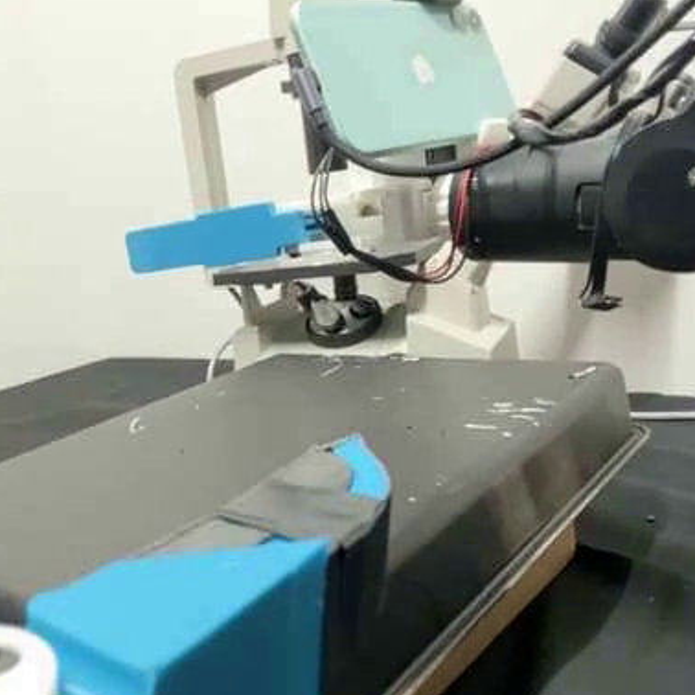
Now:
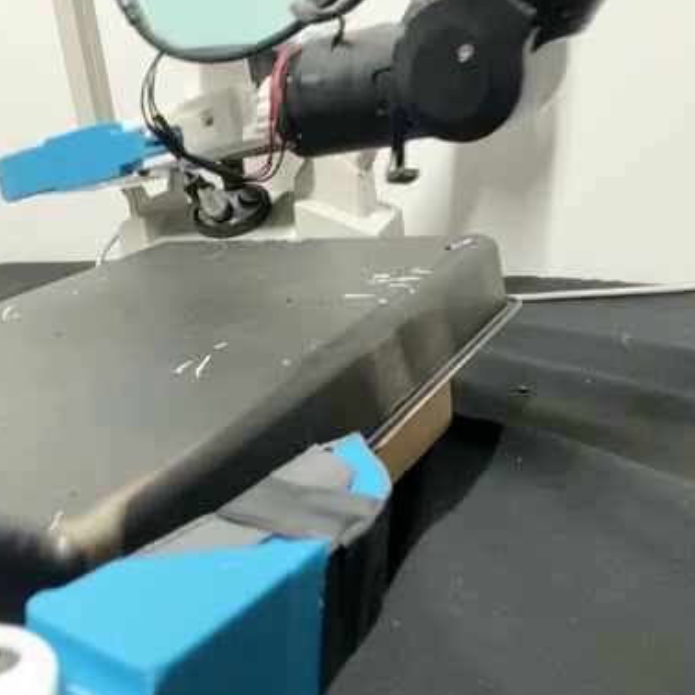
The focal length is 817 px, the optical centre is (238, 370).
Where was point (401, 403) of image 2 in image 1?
[527, 540]
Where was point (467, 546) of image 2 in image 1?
out of view
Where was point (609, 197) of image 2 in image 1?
out of view
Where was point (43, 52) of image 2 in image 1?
[165, 166]
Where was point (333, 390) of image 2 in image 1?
[459, 529]
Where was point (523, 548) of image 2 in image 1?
out of view
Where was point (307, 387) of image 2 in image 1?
[434, 526]
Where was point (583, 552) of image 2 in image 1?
out of view
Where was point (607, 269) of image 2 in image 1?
out of view
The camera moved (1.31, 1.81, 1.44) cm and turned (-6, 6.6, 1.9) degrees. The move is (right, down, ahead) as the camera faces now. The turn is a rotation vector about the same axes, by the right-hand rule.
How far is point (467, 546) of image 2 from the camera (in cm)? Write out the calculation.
Match in image 1: out of view, so can't triangulate
Depth by eye ≈ 38.5 cm
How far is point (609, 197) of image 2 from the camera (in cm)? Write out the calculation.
Match in image 1: out of view, so can't triangulate
Depth by eye ≈ 74.9 cm
